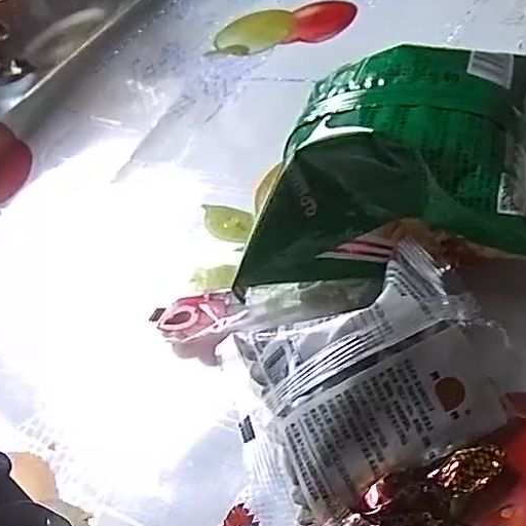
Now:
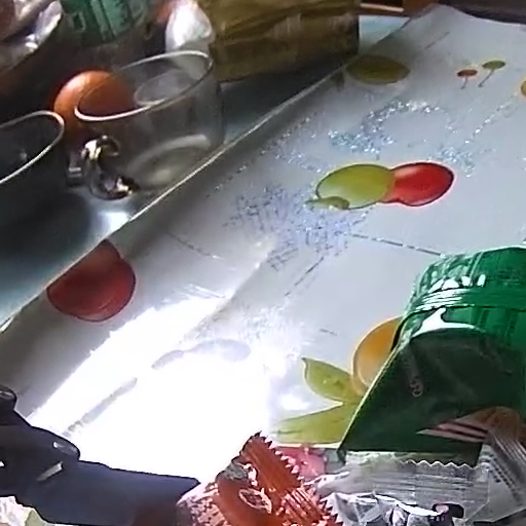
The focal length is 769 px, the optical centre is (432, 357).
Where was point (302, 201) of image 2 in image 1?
[200, 54]
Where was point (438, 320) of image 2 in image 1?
[323, 128]
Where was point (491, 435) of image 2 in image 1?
[398, 250]
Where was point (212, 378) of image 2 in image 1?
[110, 240]
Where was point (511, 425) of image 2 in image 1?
[418, 237]
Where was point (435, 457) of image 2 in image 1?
[341, 285]
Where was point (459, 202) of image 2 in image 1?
[363, 33]
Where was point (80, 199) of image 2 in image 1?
out of view
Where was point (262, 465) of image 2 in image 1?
moved
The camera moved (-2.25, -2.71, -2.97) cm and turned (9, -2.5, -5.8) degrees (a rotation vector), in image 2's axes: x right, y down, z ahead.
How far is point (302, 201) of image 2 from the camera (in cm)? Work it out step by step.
In image 1: (200, 54)
Lens distortion: too large to triangulate
Estimated depth ≈ 50.4 cm
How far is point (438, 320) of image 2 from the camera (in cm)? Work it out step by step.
In image 1: (323, 128)
Lens distortion: too large to triangulate
Estimated depth ≈ 30.2 cm
